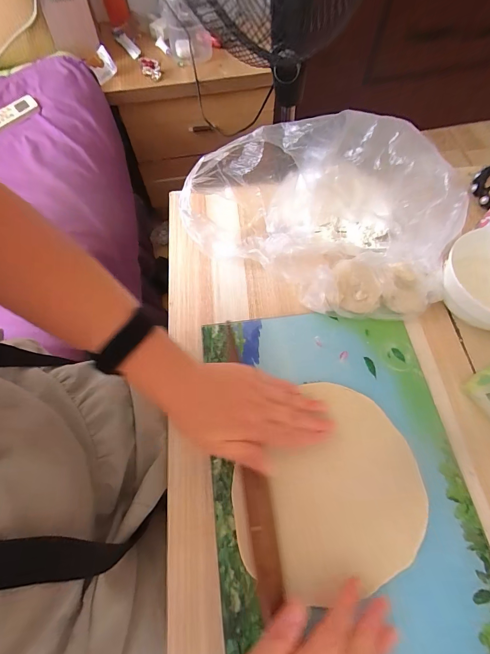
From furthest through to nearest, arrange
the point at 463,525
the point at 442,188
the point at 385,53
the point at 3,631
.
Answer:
the point at 385,53 → the point at 442,188 → the point at 463,525 → the point at 3,631

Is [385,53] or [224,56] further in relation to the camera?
[385,53]

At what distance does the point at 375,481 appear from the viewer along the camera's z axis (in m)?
0.302

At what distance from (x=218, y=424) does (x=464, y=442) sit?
0.849 ft

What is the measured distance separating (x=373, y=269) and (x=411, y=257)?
4.4cm

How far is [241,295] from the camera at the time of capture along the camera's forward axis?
0.418m

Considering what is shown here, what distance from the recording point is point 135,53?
0.875 metres

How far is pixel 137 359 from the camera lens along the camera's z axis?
26.2cm

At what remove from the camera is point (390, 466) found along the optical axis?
1.013 feet

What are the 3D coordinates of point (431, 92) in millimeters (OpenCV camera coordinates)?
(670, -841, 1132)

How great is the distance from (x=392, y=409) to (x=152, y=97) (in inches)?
36.38

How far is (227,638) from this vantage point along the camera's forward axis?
10.50 inches

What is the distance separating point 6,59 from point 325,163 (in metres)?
1.008

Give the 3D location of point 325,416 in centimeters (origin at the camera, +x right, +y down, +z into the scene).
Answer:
(8.2, 9.1, 32.1)

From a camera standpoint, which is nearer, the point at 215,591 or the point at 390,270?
the point at 215,591

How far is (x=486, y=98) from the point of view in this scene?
45.63 inches

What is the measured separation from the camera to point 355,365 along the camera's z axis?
0.365 metres

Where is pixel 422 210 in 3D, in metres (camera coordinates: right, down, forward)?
(0.198, -0.129, 0.350)

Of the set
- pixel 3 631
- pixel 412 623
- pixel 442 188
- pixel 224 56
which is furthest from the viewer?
pixel 224 56

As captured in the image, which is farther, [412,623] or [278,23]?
[278,23]

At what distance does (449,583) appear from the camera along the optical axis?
0.279 meters

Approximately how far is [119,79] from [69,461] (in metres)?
0.940

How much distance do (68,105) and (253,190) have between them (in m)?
0.581
